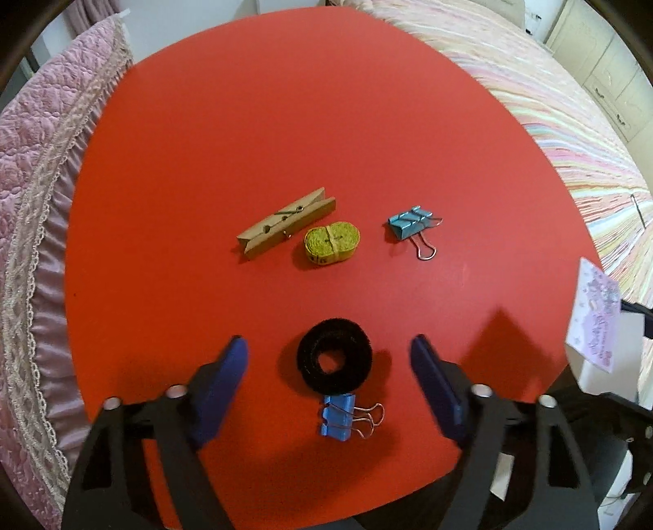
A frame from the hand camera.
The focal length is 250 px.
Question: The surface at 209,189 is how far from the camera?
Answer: 0.16 meters

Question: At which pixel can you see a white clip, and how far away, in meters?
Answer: This photo doesn't show any white clip.

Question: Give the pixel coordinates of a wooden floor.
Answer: I don't see the wooden floor anywhere in the frame.

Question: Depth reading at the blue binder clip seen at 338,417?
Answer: 0.12 meters

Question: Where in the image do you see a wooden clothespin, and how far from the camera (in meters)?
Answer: 286,222, 0.14 meters

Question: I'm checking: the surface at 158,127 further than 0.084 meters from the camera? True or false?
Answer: True

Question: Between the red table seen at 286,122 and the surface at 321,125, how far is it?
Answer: 0.03 meters

